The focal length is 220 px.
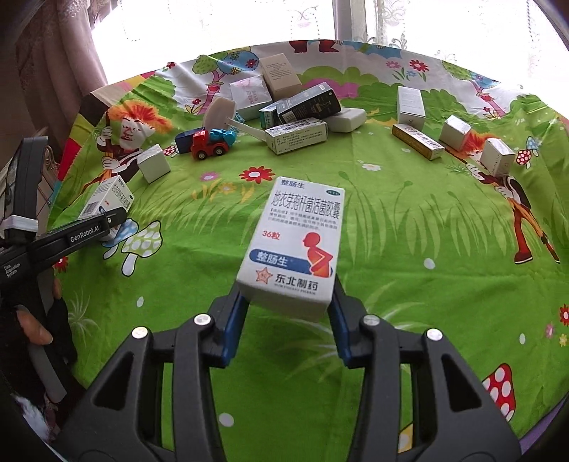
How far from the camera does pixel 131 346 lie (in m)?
0.055

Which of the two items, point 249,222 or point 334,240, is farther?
point 249,222

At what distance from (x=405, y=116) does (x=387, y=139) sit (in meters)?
0.055

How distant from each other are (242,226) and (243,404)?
140 millimetres

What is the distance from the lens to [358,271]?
14.6 centimetres

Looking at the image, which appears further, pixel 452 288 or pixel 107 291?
pixel 107 291

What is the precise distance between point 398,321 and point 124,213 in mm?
282

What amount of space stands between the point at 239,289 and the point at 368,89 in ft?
1.358

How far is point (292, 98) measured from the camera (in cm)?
28.1

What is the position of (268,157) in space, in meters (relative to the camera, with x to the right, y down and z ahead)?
(-0.023, -0.077, 0.258)

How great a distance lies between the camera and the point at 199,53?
0.416 metres

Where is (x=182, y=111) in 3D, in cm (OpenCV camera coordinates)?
(-20.9, -21.7, 35.8)

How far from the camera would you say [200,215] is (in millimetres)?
200

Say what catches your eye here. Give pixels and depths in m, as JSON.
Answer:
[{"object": "white brush", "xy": [221, 112], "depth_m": 0.299}, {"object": "red toy truck", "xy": [208, 142], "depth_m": 0.271}]

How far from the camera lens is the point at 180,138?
0.287 meters

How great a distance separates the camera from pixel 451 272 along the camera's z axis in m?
0.132

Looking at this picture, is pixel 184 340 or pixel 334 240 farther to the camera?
pixel 334 240

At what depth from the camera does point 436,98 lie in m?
0.299
